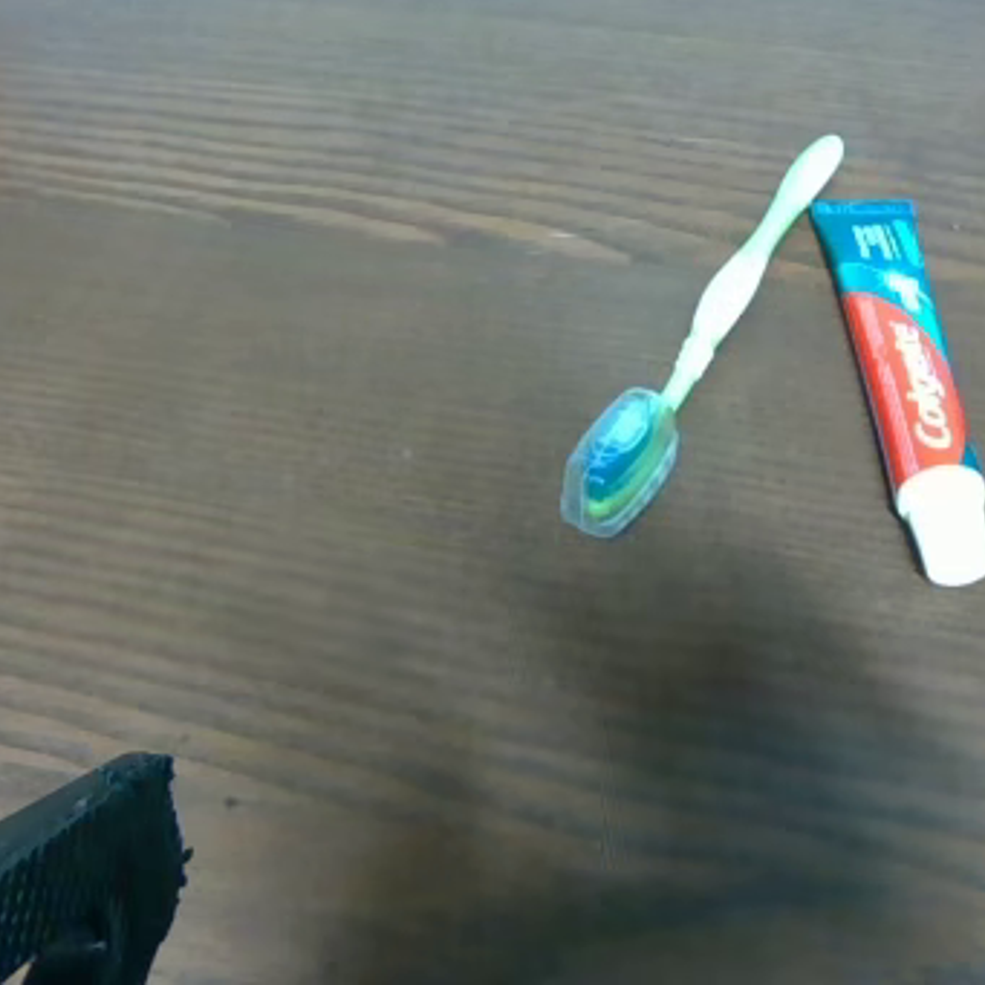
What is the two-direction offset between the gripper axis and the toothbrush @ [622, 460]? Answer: right 4 mm, down 29 mm
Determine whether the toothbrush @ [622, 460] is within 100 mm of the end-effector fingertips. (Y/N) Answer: N
